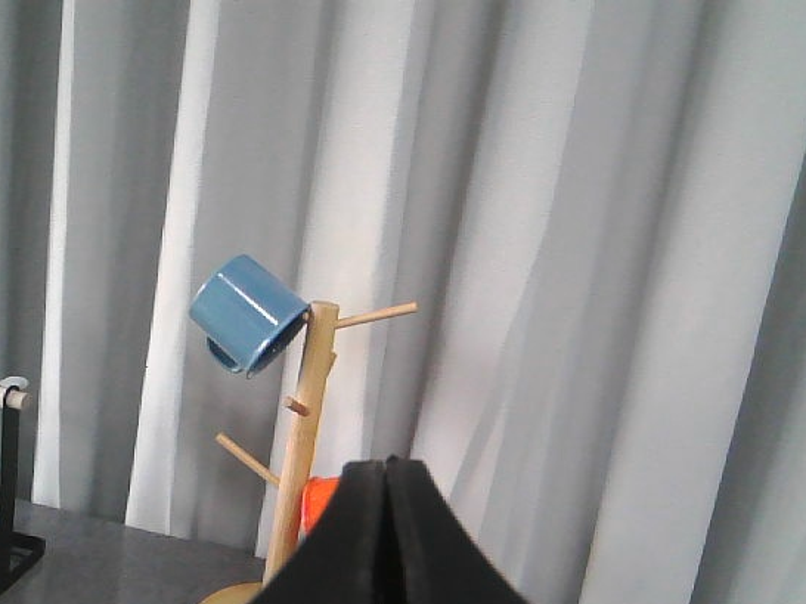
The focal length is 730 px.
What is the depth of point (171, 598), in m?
0.636
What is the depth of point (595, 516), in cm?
68.3
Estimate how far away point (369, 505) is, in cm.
9.5
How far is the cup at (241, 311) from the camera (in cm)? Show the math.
True size: about 7.7 cm
Opposite edges: (209, 279), (281, 351)
Size in pixels = sqrt((281 - 209)^2 + (351 - 279)^2) = 102 px
Depth = focal length * true size / size in pixels = 730 * 7.7 / 102 = 55.1 cm
